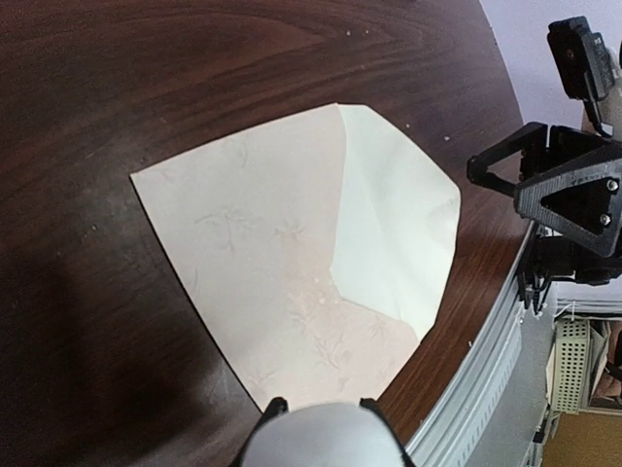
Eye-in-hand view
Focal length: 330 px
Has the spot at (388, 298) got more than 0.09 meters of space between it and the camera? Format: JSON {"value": true}
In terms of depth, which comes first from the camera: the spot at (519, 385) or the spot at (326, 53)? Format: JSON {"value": "spot at (326, 53)"}
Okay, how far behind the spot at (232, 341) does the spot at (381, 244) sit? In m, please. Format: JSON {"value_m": 0.062}
